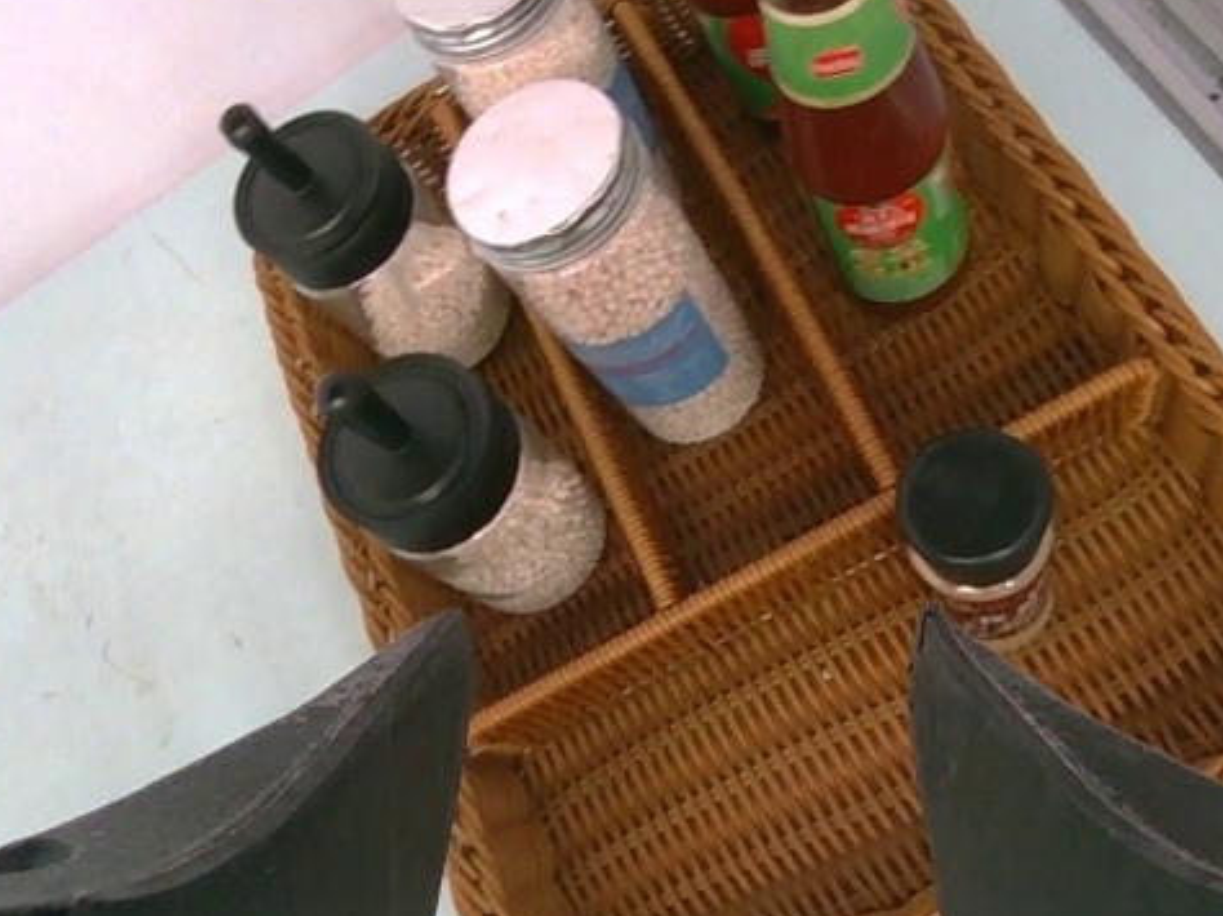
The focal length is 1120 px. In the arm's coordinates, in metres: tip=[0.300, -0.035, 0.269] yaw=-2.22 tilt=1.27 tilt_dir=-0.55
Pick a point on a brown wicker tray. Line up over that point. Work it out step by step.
Brown wicker tray: at (692, 865)
Going straight down, the gripper lands at: (935, 822)
Error right in the image ≈ -0.085 m
Error up in the image ≈ -0.012 m
Image right, in the arm's axes = (cos(yaw), sin(yaw)) = (cos(-2.22), sin(-2.22)) = (-0.605, -0.797)
Image up, in the arm's axes = (-sin(yaw), cos(yaw)) = (0.797, -0.605)
Move = error right × image right + error up × image up = -0.085 × (-0.605, -0.797) + (-0.012) × (0.797, -0.605) = (0.042, 0.075) m
Goal = tip + move = (0.300, -0.035) + (0.042, 0.075) = (0.342, 0.040) m
Length of the move = √(0.042² + 0.075²) = 0.086 m
Lined up before the move (within 0.02 m)? 0.086 ≥ 0.02, so no
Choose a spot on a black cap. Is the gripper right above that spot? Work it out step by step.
Black cap: at (419, 455)
Going straight down, the gripper lands at: (935, 822)
Error right in the image ≈ -0.137 m
Error up in the image ≈ 0.106 m
Image right, in the arm's axes = (cos(yaw), sin(yaw)) = (cos(-2.22), sin(-2.22)) = (-0.605, -0.797)
Image up, in the arm's axes = (-sin(yaw), cos(yaw)) = (0.797, -0.605)
Move = error right × image right + error up × image up = -0.137 × (-0.605, -0.797) + 0.106 × (0.797, -0.605) = (0.167, 0.045) m
Goal = tip + move = (0.300, -0.035) + (0.167, 0.045) = (0.467, 0.010) m
Length of the move = √(0.167² + 0.045²) = 0.173 m
Lined up (within 0.02 m)? 0.173 ≥ 0.02, so no
